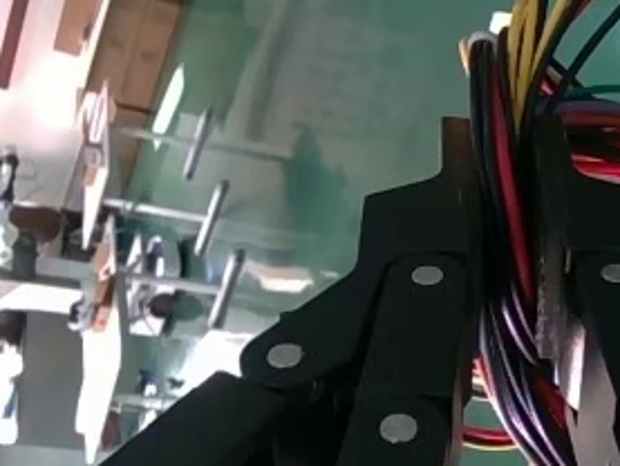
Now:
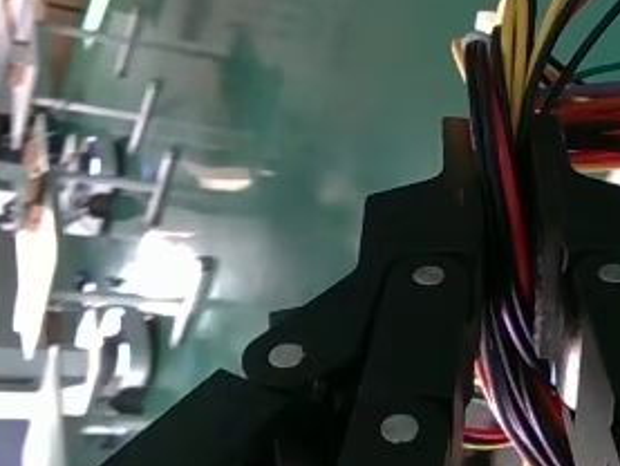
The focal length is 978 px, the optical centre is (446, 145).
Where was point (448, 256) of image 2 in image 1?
on the gripper
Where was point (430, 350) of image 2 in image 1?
on the gripper
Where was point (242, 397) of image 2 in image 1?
on the gripper
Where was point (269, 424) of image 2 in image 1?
on the gripper
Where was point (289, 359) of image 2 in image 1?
on the gripper
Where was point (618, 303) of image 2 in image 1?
on the gripper
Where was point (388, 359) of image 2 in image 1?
on the gripper
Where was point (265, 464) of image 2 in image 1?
on the gripper
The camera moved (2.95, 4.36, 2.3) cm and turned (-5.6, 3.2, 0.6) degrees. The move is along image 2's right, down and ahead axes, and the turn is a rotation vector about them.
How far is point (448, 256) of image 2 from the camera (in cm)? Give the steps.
In image 1: it moves with the camera, so can't triangulate
Estimated depth: about 13.0 cm
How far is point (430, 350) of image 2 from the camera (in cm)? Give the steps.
In image 1: it moves with the camera, so can't triangulate
Estimated depth: about 10.9 cm
